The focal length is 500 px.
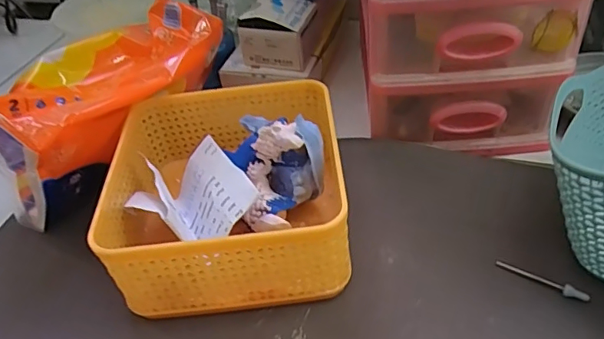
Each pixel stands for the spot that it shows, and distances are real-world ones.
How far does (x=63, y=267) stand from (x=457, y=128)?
0.897ft

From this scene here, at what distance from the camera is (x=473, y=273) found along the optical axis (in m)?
0.285

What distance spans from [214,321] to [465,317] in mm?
137

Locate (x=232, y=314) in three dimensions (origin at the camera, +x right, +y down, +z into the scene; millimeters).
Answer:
(-39, 81, 282)

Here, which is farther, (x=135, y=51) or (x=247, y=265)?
(x=135, y=51)

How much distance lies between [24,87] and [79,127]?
2.19 inches

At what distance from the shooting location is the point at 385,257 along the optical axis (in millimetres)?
302

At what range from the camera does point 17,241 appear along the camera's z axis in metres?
0.342

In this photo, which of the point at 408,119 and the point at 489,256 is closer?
the point at 489,256

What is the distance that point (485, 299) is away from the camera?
10.75 inches

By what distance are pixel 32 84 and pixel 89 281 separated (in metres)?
0.127

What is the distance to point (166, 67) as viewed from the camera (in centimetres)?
33.3

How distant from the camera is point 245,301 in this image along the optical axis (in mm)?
277

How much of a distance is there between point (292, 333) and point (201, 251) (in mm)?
68

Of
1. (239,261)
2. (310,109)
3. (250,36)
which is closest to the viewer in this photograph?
(239,261)

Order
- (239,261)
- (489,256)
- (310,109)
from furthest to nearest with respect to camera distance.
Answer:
(310,109)
(489,256)
(239,261)

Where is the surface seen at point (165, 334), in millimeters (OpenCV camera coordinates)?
(-75, 91, 279)

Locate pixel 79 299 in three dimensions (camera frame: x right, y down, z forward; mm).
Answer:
(-132, 77, 303)

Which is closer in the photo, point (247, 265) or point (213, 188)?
point (247, 265)

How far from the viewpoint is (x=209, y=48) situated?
14.49 inches

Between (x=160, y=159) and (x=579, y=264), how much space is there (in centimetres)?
27.5

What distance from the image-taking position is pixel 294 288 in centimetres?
27.4

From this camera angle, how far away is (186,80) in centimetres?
36.2
